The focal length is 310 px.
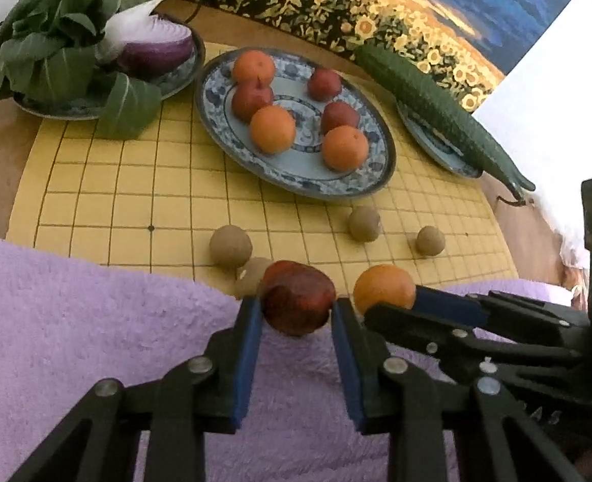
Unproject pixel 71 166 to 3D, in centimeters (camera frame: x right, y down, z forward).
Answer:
(-14.0, -4.5, 15.4)

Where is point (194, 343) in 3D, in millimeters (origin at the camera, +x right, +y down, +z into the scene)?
(-46, 47, 131)

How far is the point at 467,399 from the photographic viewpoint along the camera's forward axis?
67 millimetres

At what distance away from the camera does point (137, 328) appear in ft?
0.412

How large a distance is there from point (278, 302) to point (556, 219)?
607 mm

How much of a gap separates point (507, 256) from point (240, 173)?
311mm

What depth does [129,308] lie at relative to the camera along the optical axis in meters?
0.129

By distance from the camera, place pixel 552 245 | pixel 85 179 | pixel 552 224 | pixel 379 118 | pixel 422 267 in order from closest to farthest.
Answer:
pixel 85 179 < pixel 422 267 < pixel 379 118 < pixel 552 245 < pixel 552 224

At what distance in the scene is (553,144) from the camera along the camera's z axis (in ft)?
1.217

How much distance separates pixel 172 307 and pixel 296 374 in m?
0.067

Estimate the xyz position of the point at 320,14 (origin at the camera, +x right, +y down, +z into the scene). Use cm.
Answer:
(3.2, -28.5, 31.7)

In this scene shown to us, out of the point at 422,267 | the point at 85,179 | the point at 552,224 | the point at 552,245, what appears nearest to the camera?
the point at 85,179

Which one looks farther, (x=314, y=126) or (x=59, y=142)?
(x=314, y=126)

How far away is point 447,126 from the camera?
0.308 meters

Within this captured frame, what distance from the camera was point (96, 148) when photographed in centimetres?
16.7

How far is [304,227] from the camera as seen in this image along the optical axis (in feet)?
0.674

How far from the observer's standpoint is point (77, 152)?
159 millimetres

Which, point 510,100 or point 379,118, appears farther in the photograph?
point 510,100

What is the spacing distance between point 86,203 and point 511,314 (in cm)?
25.2

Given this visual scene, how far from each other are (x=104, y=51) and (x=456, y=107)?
362mm

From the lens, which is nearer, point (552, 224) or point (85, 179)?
point (85, 179)

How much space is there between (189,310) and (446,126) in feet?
1.062

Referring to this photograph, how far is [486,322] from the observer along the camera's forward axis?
15.0cm
